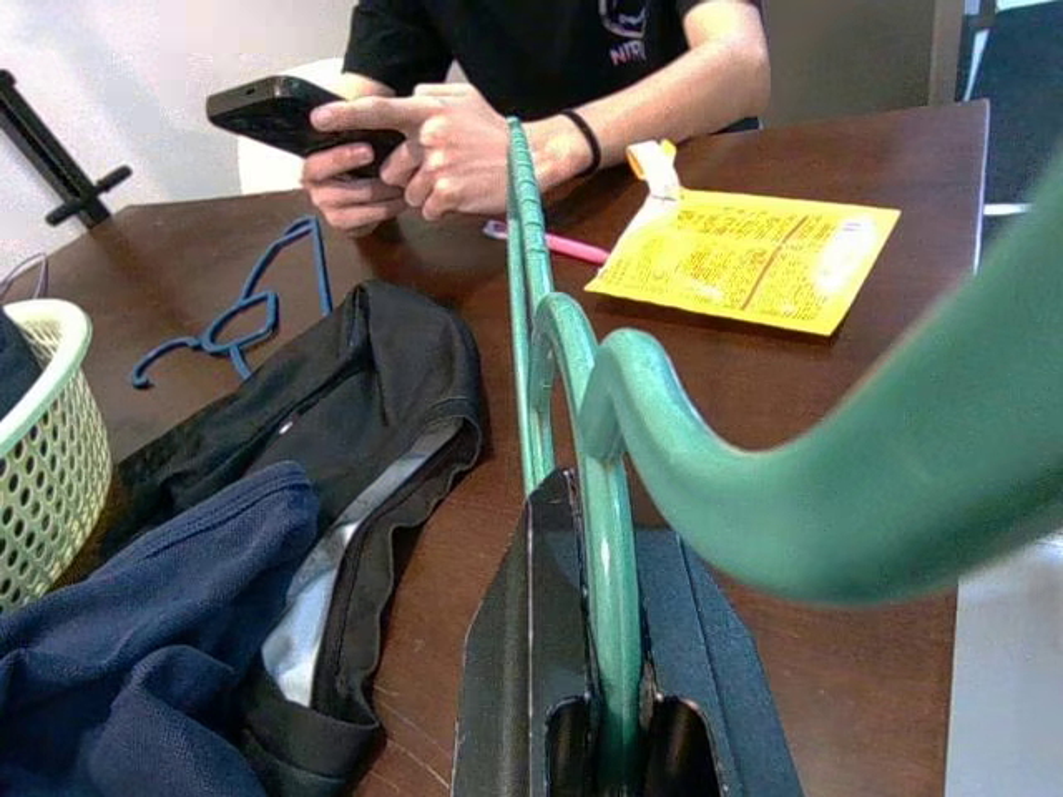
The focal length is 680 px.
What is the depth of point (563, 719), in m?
0.062
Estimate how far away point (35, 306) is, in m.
0.411
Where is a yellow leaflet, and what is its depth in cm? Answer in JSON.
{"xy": [746, 256], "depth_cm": 36.4}
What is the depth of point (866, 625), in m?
0.213
